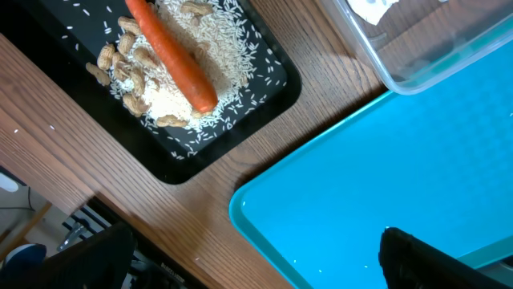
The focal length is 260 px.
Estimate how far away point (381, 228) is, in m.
0.354
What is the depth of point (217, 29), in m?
0.254
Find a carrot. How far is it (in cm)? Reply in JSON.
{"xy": [195, 85], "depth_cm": 24.4}
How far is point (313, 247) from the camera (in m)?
0.371
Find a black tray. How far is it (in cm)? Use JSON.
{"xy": [30, 18], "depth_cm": 25.1}
